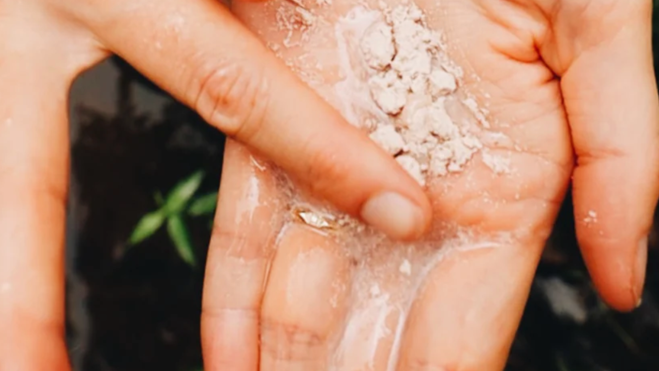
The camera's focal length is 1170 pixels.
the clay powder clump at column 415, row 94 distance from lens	0.216 m
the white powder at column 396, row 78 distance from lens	0.216 m
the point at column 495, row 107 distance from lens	0.212 m
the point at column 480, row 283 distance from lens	0.208 m
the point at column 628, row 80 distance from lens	0.197 m
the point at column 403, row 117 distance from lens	0.216 m
